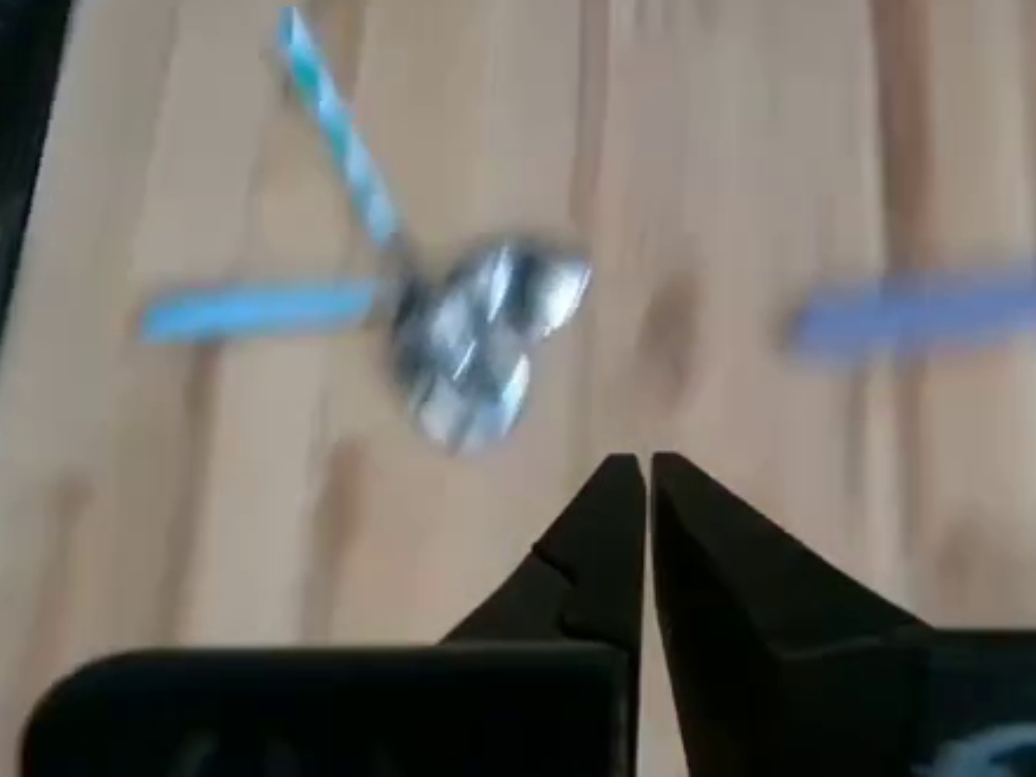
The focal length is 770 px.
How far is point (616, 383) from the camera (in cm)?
24.1
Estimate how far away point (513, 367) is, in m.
0.248
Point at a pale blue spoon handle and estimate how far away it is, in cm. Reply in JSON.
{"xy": [311, 306], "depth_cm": 26.4}
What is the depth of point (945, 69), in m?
0.244
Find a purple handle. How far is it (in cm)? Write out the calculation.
Position in the image: (900, 318)
Edge pixels: (949, 275), (956, 343)
Span in pixels = sqrt((956 - 949)^2 + (343 - 275)^2) = 68 px
Physical span ≈ 2.1 cm
Distance = focal length * physical span / span in pixels = 770 * 2.1 / 68 = 23.8 cm
